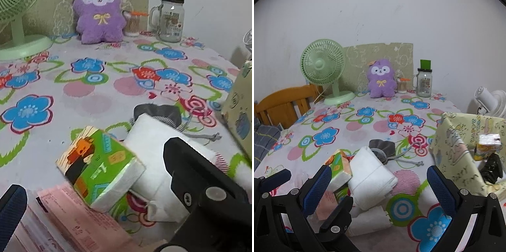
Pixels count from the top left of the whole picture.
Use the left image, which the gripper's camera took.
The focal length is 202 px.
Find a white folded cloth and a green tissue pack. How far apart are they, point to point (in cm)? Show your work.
White folded cloth: pixel (156, 149), depth: about 17.5 cm
Green tissue pack: pixel (104, 167), depth: about 15.9 cm
Offset in the image plane: about 4.8 cm
Depth offset = 17.5 - 15.9 = 1.6 cm
Straight-line distance = sqrt(offset in the image plane^2 + depth offset^2) = sqrt(4.8^2 + 1.6^2) = 5.1 cm
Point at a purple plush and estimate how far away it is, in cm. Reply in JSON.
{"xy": [99, 14], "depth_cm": 49.1}
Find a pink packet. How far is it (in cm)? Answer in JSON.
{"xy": [80, 227], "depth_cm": 14.6}
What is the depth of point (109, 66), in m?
0.406
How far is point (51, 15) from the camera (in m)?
0.576
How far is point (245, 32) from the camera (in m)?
0.699
